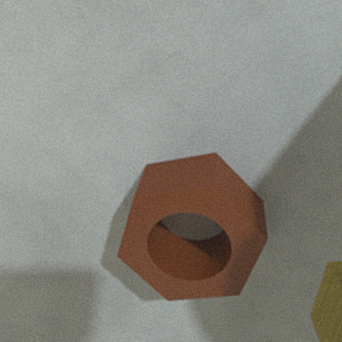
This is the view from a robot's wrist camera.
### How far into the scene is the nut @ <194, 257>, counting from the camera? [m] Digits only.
0.14

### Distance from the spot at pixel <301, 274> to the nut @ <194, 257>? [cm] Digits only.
4

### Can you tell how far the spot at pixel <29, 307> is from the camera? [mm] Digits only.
175

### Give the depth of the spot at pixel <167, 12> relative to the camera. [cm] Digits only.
11

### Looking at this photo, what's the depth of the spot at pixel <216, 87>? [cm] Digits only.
12

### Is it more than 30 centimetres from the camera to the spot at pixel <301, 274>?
no

